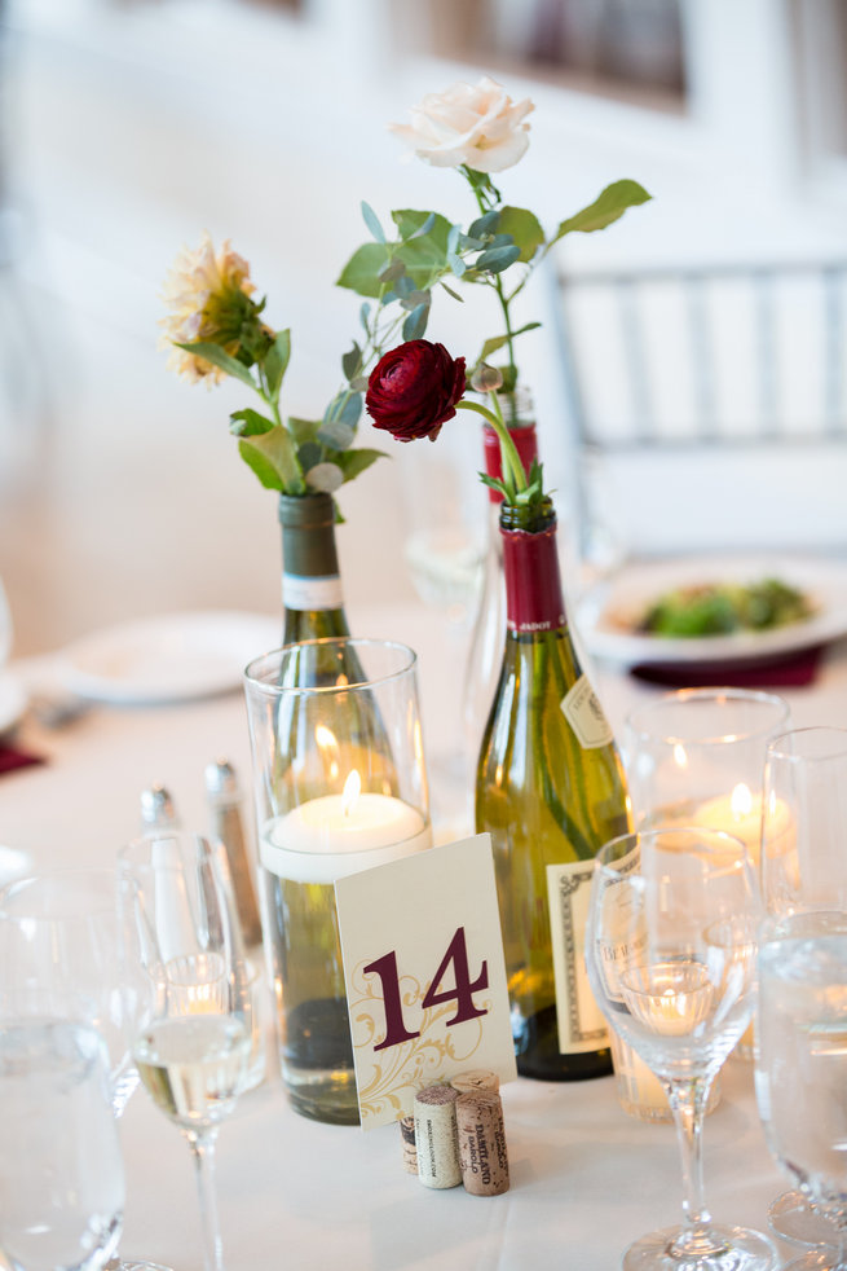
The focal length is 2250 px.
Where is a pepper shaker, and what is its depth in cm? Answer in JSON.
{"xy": [233, 843], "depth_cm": 134.3}
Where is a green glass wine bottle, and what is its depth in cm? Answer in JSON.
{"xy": [548, 808], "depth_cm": 120.7}
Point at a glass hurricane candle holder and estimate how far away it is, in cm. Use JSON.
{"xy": [327, 832], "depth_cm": 115.4}
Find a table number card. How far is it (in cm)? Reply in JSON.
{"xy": [423, 973], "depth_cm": 112.3}
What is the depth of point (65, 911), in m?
1.110
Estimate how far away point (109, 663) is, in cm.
183.7
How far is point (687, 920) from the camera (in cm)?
101.9
